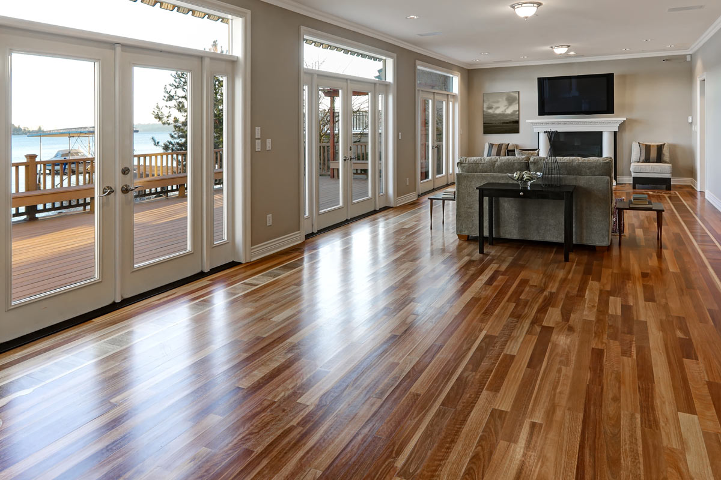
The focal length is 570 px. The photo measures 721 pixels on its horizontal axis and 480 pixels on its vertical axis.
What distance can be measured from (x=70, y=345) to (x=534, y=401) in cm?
250

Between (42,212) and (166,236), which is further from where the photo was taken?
(166,236)

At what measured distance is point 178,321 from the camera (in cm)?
362

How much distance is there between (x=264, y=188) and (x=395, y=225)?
84.6 inches

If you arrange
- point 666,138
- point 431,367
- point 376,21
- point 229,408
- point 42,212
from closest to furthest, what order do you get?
1. point 229,408
2. point 431,367
3. point 42,212
4. point 376,21
5. point 666,138

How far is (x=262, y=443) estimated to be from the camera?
2.19 meters

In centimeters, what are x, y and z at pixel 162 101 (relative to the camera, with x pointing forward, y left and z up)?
(428, 149, 105)

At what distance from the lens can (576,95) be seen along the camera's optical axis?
1155 centimetres

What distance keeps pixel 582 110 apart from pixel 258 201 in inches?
335

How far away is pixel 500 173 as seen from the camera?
5.87 metres

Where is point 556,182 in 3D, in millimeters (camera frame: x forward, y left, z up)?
(5477, -1886, 552)

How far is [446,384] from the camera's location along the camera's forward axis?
271cm

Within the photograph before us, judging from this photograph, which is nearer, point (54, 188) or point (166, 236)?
point (54, 188)

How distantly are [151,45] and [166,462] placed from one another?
121 inches

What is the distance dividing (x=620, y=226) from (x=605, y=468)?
4.66 m

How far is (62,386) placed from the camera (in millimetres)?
2682

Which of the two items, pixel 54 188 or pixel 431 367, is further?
pixel 54 188

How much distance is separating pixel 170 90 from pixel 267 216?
5.37ft

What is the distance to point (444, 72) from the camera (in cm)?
1076

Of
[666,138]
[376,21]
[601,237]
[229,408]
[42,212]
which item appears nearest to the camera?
[229,408]

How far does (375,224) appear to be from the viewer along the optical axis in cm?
723

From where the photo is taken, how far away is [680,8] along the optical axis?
657cm

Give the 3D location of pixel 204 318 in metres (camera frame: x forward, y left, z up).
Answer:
(3.69, 1.01, -0.51)
